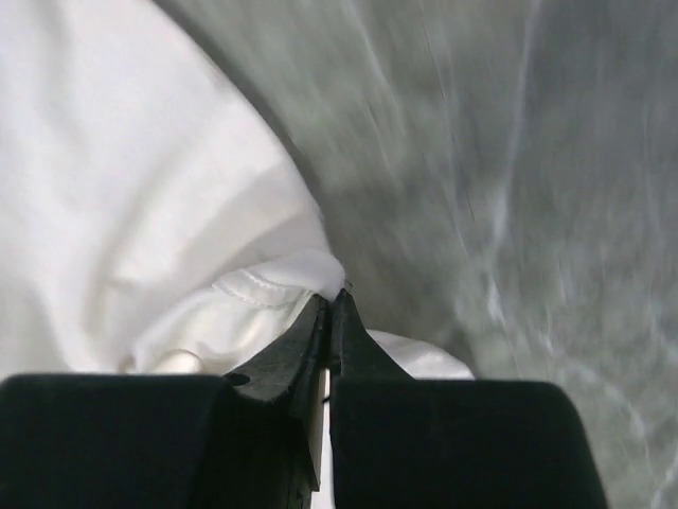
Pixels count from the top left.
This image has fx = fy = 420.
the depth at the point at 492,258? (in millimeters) 181 millimeters, roughly.
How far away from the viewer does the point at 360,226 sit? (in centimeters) 18.3 centimeters.
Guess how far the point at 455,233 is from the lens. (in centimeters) 17.9 centimeters from the camera.
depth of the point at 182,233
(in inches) That's 7.5 inches.
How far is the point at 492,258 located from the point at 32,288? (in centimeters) Best guess: 22.7 centimeters.
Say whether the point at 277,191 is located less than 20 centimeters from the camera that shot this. yes
